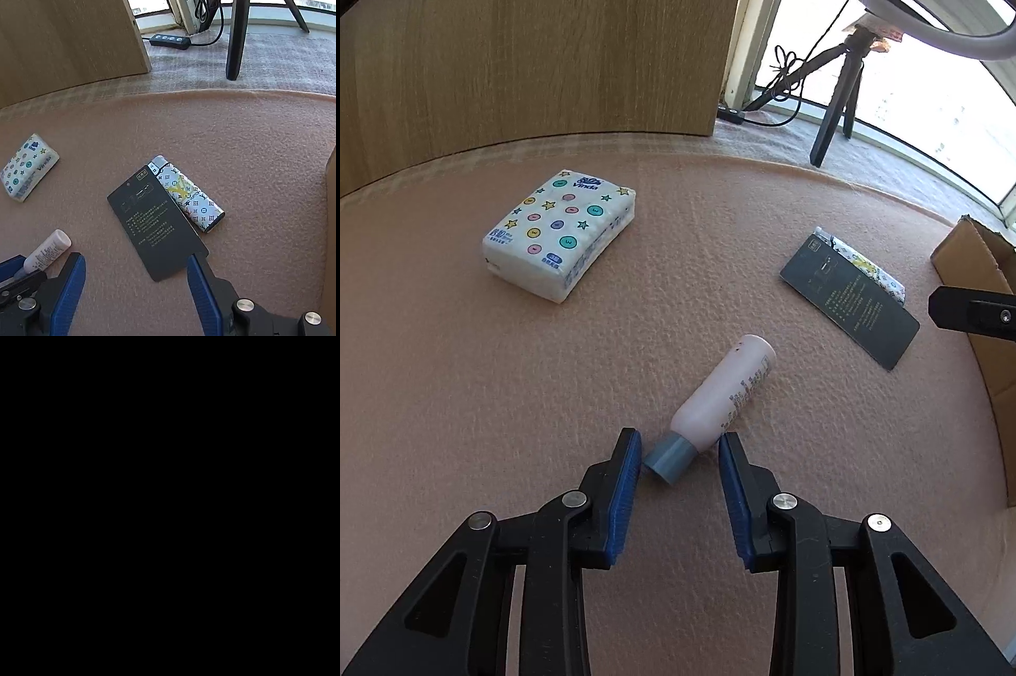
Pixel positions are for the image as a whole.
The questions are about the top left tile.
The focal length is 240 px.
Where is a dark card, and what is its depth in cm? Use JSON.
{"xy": [154, 225], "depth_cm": 19.3}
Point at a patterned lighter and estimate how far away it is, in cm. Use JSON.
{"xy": [193, 202], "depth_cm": 18.4}
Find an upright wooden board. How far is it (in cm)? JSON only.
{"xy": [17, 17], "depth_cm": 24.7}
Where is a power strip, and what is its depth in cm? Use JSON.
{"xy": [168, 40], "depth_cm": 30.4}
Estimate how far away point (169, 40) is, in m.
0.303
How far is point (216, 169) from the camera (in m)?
0.200
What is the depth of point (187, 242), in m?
0.174
